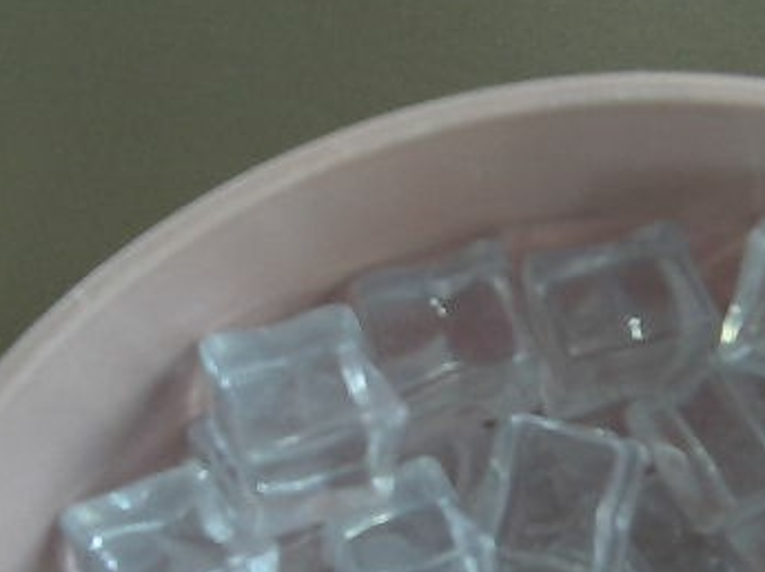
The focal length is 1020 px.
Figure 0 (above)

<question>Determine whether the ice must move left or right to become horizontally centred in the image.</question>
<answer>Left</answer>
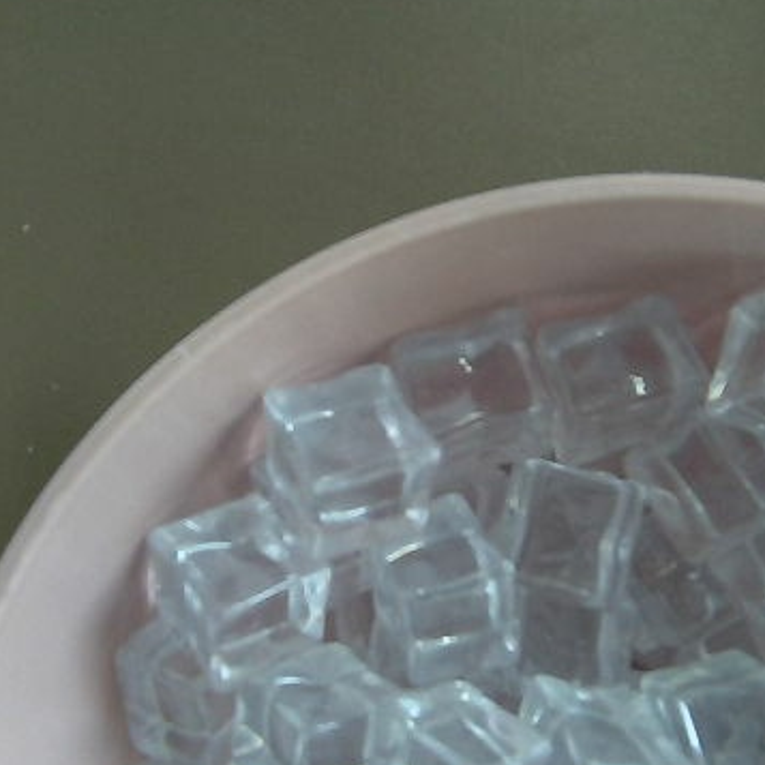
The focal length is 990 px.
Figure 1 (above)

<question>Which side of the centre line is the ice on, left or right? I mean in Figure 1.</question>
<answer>Left</answer>
